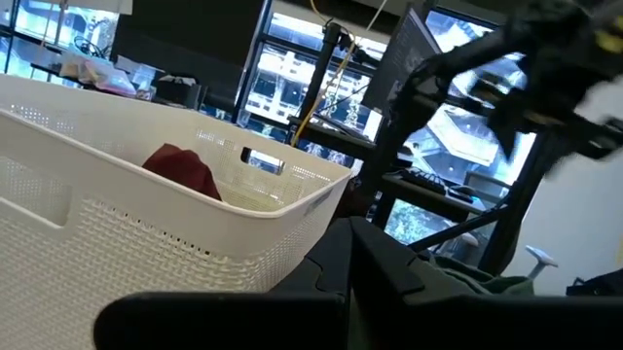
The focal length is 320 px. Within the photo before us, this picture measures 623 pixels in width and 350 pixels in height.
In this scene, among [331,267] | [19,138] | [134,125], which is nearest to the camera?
[331,267]

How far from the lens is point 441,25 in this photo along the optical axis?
267.8cm

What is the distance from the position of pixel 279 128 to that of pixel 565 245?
2.512 m

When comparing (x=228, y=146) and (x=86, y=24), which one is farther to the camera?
(x=86, y=24)

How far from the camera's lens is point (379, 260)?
7.1 centimetres

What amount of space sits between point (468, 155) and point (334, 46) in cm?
214.0

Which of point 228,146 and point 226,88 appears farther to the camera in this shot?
point 226,88

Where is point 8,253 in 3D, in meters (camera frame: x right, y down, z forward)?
(-0.176, 0.043, 0.180)

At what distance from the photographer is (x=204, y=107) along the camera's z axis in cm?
279.4

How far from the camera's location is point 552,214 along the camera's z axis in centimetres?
236.9

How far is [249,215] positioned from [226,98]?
283.2cm

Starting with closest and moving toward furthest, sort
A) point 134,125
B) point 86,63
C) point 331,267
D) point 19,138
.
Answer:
1. point 331,267
2. point 19,138
3. point 134,125
4. point 86,63

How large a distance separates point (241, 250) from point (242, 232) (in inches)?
0.39

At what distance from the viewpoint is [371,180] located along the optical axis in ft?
2.314

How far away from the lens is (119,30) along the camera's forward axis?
109.27 inches

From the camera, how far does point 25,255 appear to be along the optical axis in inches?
6.98

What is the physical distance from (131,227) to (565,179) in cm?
292.4

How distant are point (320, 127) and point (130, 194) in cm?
99.8

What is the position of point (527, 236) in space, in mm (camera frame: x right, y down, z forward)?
(1642, 452, 2408)

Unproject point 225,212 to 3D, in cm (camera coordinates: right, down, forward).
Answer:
(-4.0, 1.6, 14.3)

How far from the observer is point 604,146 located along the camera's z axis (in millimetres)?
337

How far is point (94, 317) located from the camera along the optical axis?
6.80 inches
